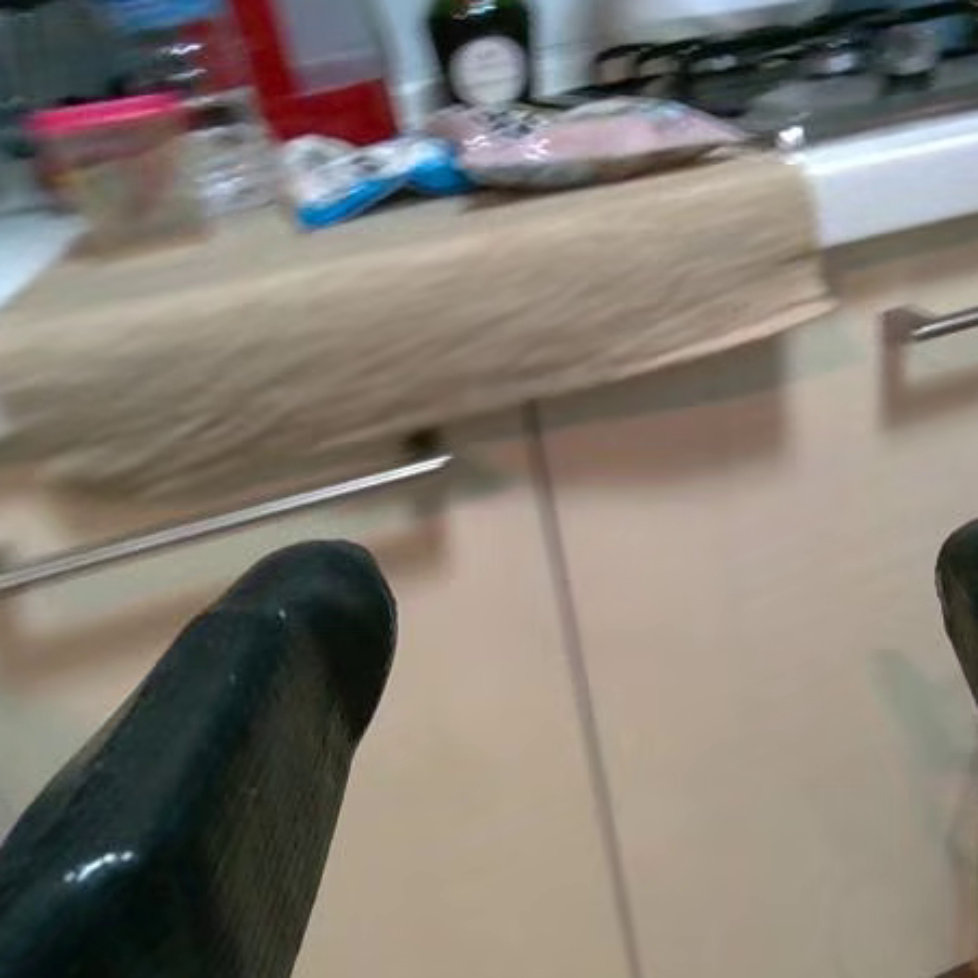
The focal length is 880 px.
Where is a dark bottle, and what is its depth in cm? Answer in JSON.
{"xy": [481, 16], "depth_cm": 69.4}
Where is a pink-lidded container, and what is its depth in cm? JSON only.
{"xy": [115, 161], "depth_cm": 39.6}
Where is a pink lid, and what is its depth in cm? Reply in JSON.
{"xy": [76, 117], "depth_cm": 38.8}
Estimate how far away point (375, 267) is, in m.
0.327
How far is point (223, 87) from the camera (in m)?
0.470
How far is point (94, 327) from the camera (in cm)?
30.6
